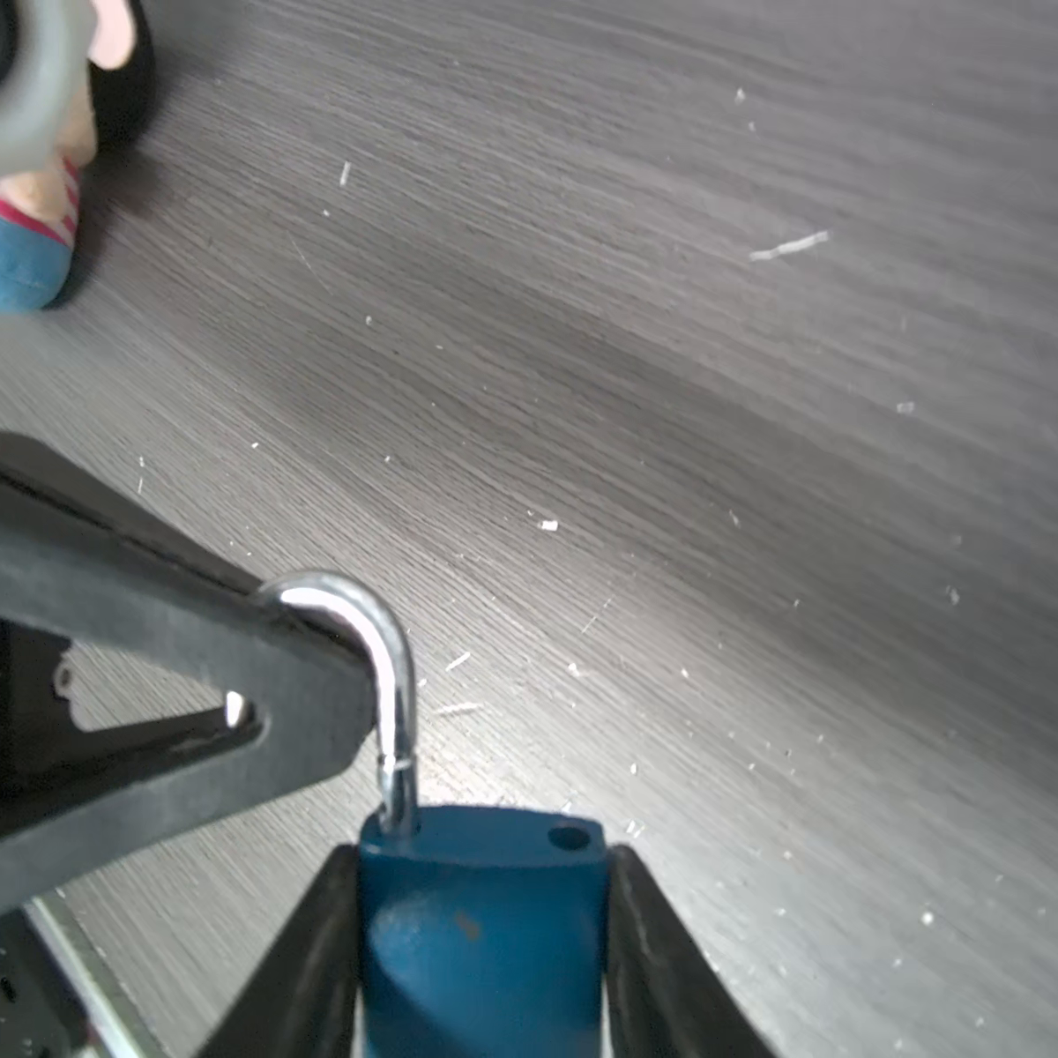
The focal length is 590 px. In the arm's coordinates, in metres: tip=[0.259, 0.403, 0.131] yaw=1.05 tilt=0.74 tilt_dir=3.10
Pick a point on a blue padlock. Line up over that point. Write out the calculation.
Blue padlock: at (481, 953)
Where the gripper would land: (477, 873)
Offset right in the picture ≈ 0.006 m
Offset up in the picture ≈ -0.005 m
Picture right, in the arm's axes = (cos(yaw), sin(yaw)) = (cos(1.05), sin(1.05)) = (0.498, 0.867)
Picture up, in the arm's axes = (-sin(yaw), cos(yaw)) = (-0.867, 0.498)
Move = offset right × picture right + offset up × picture up = 0.006 × (0.498, 0.867) + (-0.005) × (-0.867, 0.498) = (0.007, 0.003) m
New position = tip + move = (0.259, 0.403) + (0.007, 0.003) = (0.266, 0.406) m
Length of the move = √(0.007² + 0.003²) = 0.008 m
Lined up before the move (within 0.02 m)? 0.008 < 0.02, so yes
